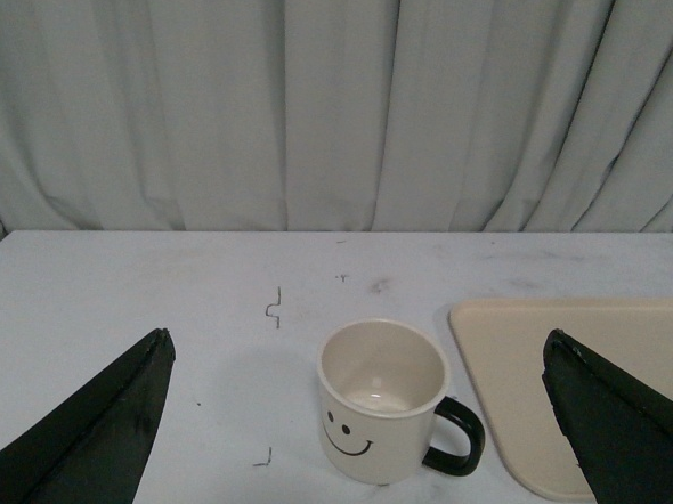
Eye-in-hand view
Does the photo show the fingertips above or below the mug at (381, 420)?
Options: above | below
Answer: above
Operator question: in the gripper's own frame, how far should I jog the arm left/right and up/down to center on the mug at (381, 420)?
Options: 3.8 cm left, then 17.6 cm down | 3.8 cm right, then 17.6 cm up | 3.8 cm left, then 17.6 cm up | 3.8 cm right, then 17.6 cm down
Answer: 3.8 cm right, then 17.6 cm down
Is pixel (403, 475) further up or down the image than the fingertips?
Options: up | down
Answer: down
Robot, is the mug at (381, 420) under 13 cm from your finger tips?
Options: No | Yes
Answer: No
